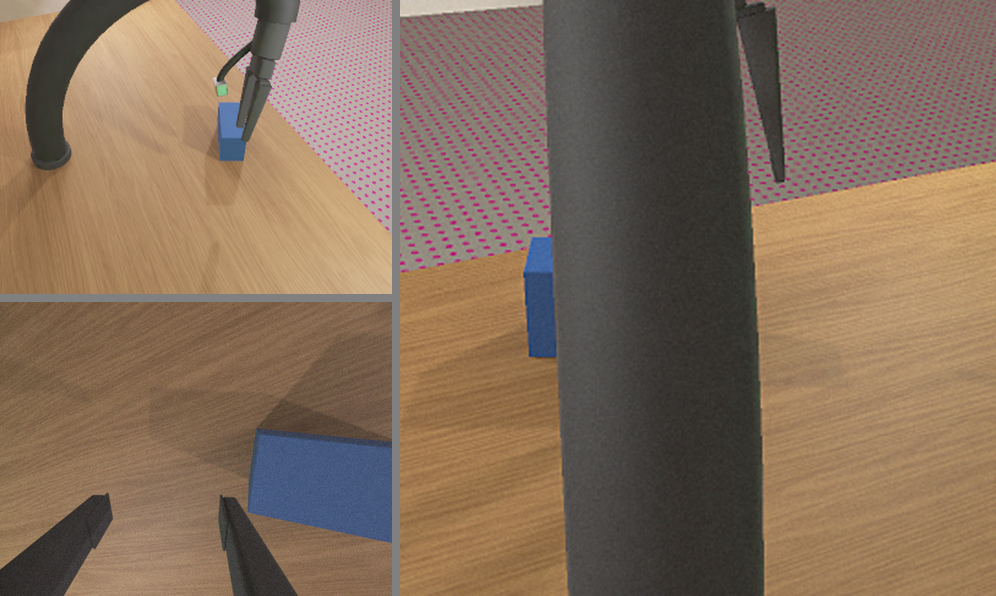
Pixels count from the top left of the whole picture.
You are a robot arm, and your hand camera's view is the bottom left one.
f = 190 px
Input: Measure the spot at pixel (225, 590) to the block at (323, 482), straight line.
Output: About 20.1 centimetres apart.
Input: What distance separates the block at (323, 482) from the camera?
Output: Maybe 11.8 centimetres.
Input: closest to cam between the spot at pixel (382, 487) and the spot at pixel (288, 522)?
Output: The spot at pixel (382, 487) sits closer.
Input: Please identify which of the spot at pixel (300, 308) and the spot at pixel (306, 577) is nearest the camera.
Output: The spot at pixel (300, 308) is in front.
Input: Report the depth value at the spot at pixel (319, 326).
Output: It's 17.0 centimetres away.
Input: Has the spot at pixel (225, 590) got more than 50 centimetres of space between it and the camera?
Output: no
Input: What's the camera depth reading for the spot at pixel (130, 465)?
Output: 24.8 centimetres, roughly.
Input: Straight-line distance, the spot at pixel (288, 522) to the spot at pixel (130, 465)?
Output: Just about 19.9 centimetres.
